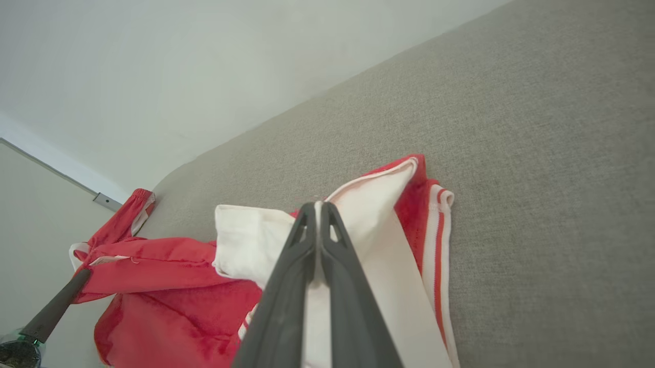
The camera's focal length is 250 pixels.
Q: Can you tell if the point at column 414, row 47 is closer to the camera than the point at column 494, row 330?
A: No.
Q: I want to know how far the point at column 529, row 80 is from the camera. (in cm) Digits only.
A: 18.3
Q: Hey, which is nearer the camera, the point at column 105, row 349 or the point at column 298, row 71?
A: point at column 105, row 349
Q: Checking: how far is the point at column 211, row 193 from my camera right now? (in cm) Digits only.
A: 35.8
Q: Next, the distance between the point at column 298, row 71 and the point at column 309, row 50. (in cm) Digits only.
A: 5.2
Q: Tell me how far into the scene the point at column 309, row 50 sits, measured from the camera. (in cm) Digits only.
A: 49.4
